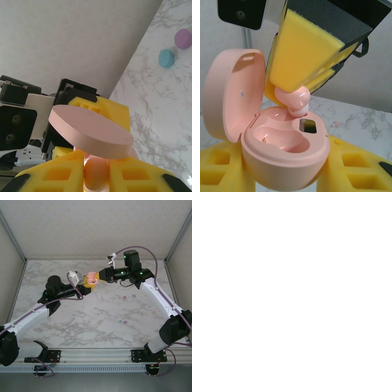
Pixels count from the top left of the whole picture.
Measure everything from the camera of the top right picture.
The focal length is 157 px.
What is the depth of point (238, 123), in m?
0.076
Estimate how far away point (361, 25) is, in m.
0.091
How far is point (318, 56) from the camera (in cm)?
7.7
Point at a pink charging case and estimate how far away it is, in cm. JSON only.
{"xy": [285, 158], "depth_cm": 5.3}
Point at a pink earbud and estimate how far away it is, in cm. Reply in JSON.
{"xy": [293, 100], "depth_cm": 8.3}
